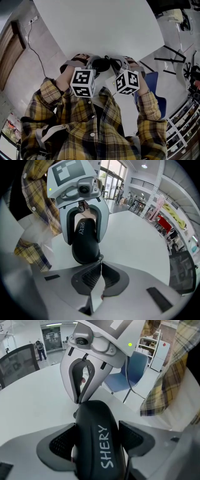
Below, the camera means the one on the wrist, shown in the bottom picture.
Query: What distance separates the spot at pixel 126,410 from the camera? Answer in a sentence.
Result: The spot at pixel 126,410 appears at a camera distance of 0.183 m.
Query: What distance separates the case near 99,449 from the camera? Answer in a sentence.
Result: The case near 99,449 appears at a camera distance of 0.072 m.
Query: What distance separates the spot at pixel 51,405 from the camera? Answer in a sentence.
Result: The spot at pixel 51,405 appears at a camera distance of 0.160 m.
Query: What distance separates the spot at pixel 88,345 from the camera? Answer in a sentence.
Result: The spot at pixel 88,345 appears at a camera distance of 0.072 m.
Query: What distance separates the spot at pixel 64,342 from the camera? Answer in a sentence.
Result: The spot at pixel 64,342 appears at a camera distance of 3.364 m.
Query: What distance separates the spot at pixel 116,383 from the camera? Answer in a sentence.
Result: The spot at pixel 116,383 appears at a camera distance of 0.854 m.
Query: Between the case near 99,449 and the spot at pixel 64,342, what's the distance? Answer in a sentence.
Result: The distance separating the case near 99,449 and the spot at pixel 64,342 is roughly 6.097 m.
